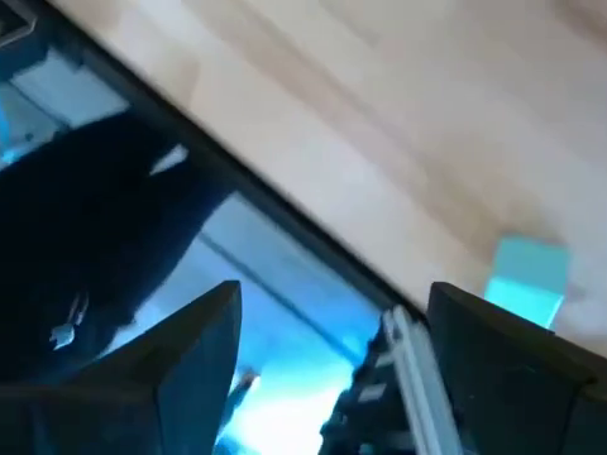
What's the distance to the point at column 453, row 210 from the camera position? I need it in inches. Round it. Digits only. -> 8
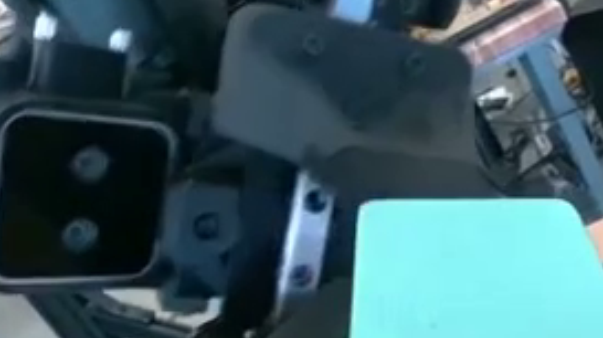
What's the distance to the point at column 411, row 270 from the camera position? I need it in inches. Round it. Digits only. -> 3
